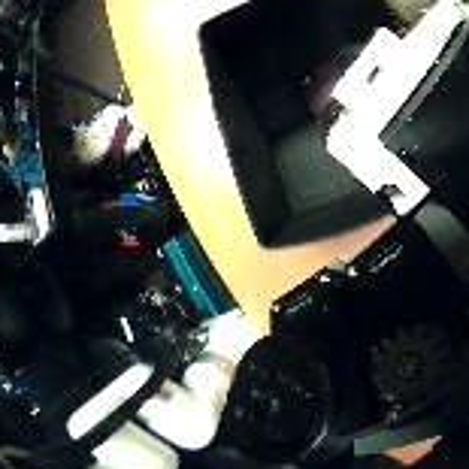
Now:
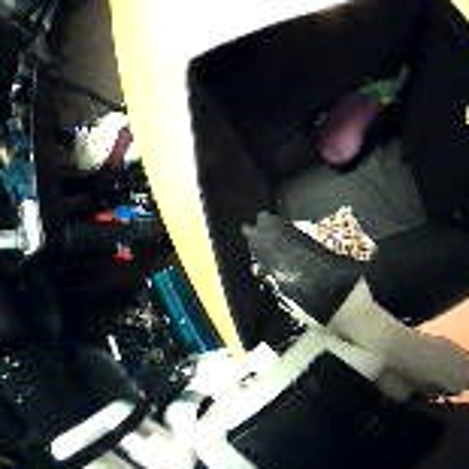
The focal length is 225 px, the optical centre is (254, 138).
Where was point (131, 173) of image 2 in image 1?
[133, 162]
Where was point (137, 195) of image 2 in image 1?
[140, 182]
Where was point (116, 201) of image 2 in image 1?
[120, 190]
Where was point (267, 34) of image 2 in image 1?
[260, 2]
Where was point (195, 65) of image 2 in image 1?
[204, 29]
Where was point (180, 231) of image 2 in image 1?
[188, 195]
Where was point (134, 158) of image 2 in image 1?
[135, 147]
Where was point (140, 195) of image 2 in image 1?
[143, 181]
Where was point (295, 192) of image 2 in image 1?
[290, 148]
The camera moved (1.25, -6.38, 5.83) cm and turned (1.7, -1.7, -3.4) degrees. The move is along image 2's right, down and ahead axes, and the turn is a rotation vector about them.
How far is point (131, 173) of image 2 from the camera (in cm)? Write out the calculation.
In image 1: (133, 162)
Lens distortion: too large to triangulate
Estimated depth ≈ 114.7 cm
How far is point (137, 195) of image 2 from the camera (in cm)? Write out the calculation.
In image 1: (140, 182)
Lens distortion: too large to triangulate
Estimated depth ≈ 108.8 cm
